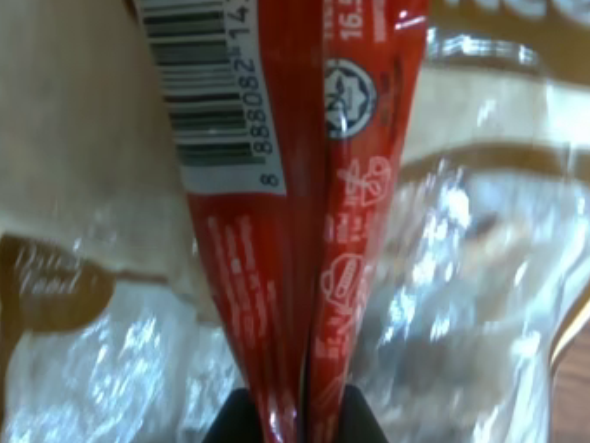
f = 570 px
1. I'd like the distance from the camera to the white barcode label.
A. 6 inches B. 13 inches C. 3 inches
C. 3 inches
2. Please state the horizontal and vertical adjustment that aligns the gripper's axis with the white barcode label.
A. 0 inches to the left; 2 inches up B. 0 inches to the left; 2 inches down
A. 0 inches to the left; 2 inches up
